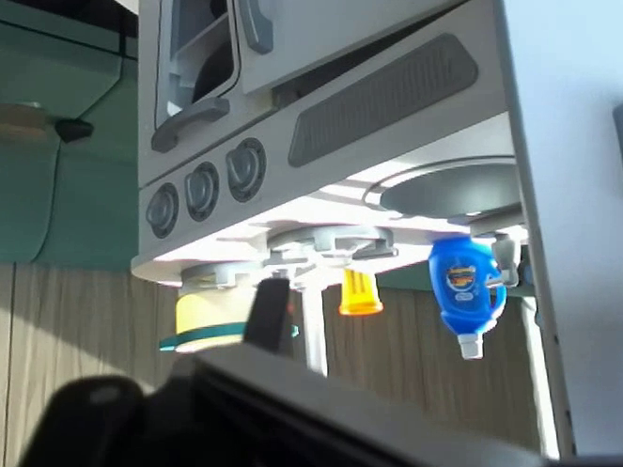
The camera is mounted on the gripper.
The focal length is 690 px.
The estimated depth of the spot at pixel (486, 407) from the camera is 3720 mm.
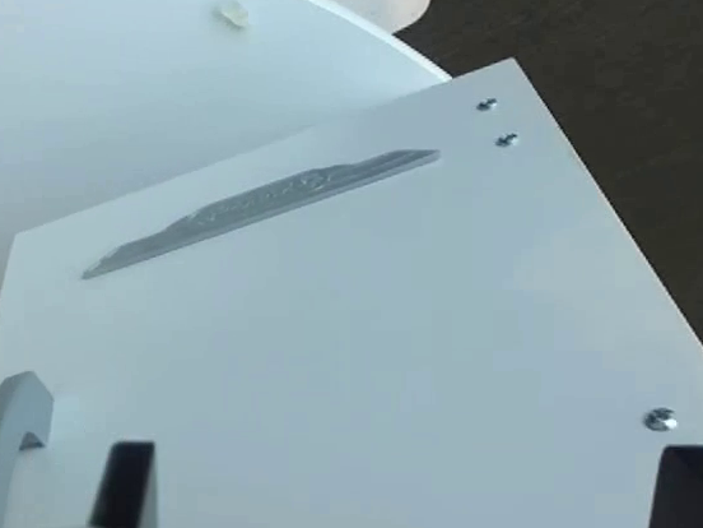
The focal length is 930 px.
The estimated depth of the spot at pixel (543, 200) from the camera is 359 mm.
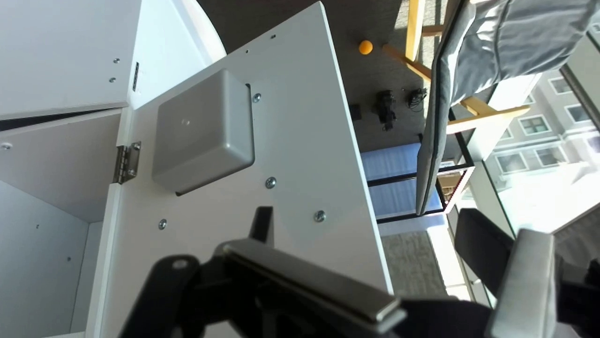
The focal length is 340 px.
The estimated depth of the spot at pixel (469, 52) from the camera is 1603 mm.
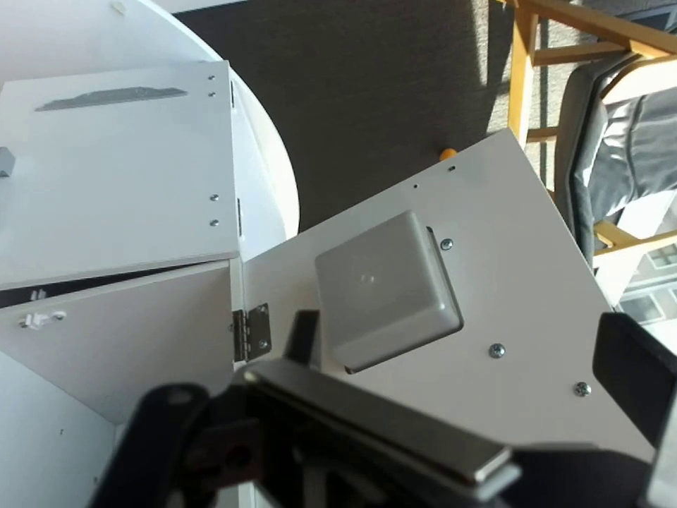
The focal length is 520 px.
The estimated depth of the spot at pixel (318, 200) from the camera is 2117 mm.
